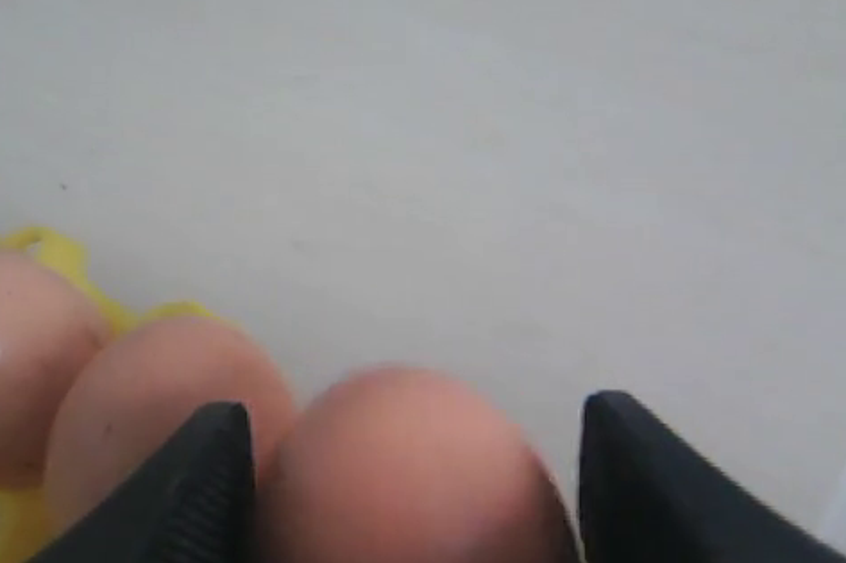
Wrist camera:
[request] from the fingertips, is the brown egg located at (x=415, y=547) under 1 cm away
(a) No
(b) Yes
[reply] (a) No
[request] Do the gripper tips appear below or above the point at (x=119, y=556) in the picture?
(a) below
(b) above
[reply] (b) above
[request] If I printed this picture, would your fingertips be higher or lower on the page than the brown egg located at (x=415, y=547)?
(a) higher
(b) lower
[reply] (a) higher
